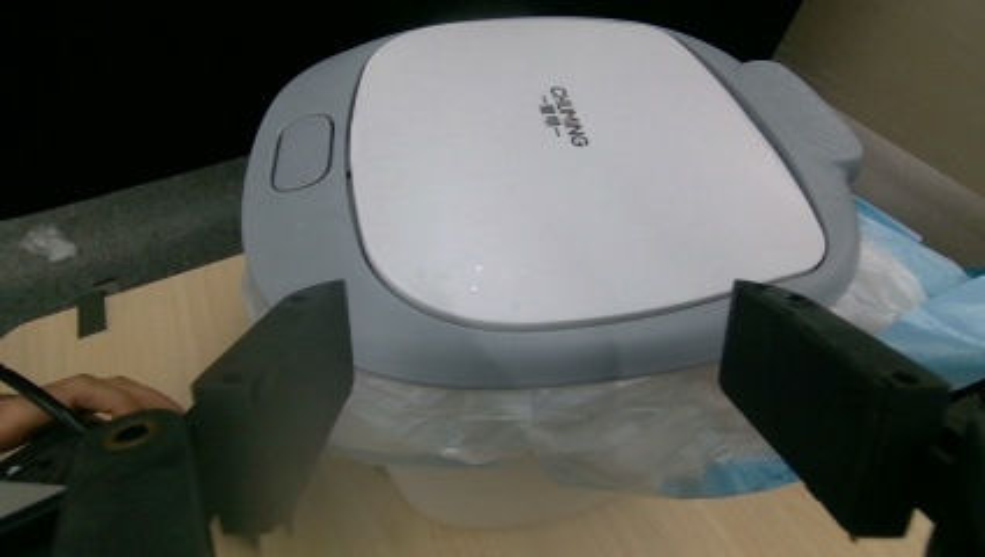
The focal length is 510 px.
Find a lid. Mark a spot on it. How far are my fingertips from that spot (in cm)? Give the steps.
Where the fingertips would meet: at (531, 316), depth: about 11.2 cm
Lid: at (577, 191), depth: about 15.7 cm
Ahead = object depth - fingertip depth = 15.7 - 11.2 = 4.5 cm
Right of the fingertips: about 1.8 cm
Down from the fingertips: about -3.6 cm
Distance = sqrt(ahead^2 + right^2 + down^2) = sqrt(4.5^2 + 1.8^2 + (-3.6)^2) = 6.0 cm
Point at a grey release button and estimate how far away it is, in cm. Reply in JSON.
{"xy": [303, 156], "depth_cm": 17.4}
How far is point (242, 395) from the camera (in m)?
0.06
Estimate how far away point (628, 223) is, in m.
0.15
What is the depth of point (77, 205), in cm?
138.8
